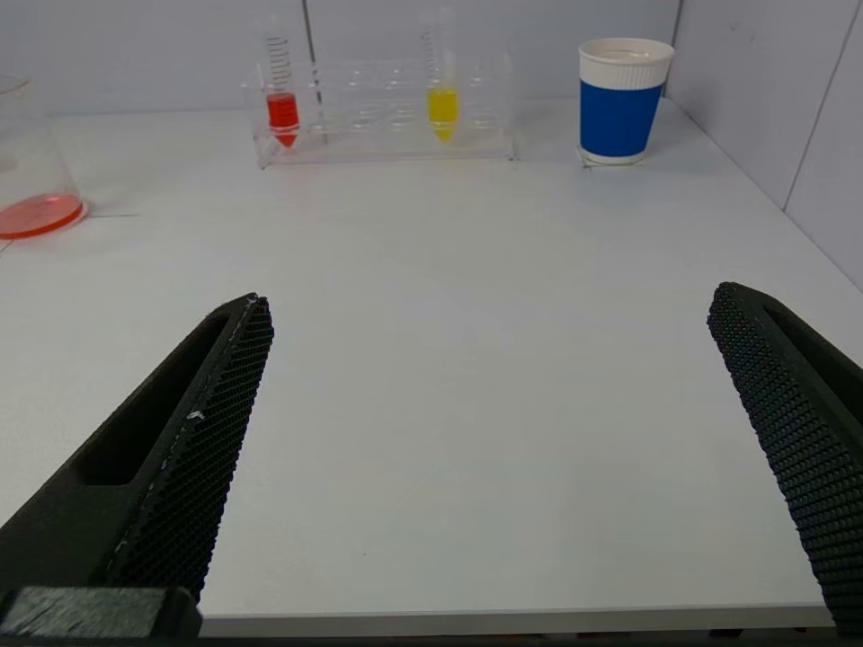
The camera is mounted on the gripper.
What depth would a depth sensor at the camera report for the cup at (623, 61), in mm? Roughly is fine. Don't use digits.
four hundred fifty-nine millimetres
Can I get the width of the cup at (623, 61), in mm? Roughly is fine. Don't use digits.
sixty-three millimetres
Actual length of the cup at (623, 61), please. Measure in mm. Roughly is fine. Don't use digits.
one hundred ten millimetres
